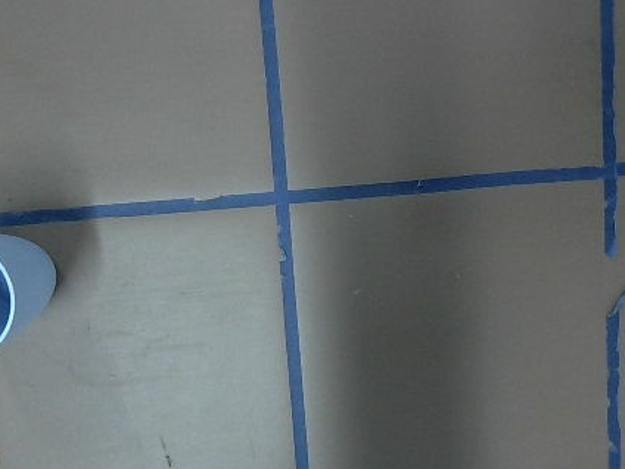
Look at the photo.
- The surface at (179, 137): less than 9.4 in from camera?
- No.
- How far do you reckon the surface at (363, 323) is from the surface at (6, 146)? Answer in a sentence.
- The distance is about 11.4 in.
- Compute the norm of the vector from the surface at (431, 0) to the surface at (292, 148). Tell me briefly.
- About 5.6 in, straight-line.
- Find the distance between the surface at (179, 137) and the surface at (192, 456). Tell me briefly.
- About 9.5 in apart.
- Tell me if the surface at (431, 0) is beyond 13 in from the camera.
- Yes.
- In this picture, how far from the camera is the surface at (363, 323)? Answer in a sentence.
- Its depth is about 20.0 in.
